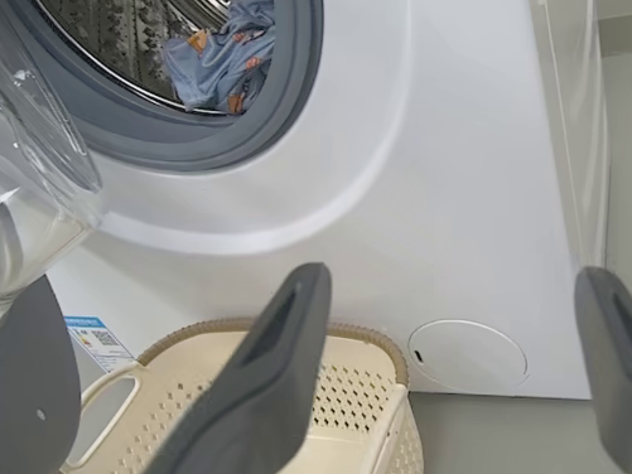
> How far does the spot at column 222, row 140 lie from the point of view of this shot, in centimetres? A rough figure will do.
49 cm
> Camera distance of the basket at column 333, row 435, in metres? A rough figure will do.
0.61 m
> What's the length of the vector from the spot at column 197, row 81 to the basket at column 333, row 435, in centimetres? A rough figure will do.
35 cm
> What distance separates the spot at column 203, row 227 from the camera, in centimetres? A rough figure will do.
57 cm
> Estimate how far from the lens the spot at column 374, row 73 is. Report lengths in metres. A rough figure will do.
0.39 m
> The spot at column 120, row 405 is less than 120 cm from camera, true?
yep
